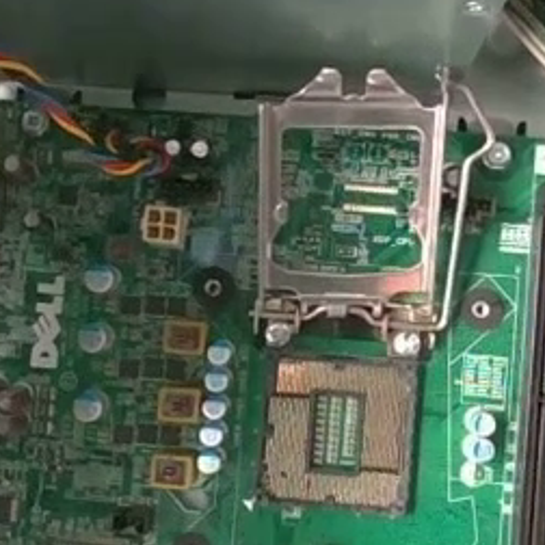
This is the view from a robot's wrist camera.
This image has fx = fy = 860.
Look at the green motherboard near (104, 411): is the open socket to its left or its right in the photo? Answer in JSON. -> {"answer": "right"}
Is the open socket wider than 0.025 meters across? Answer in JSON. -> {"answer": true}
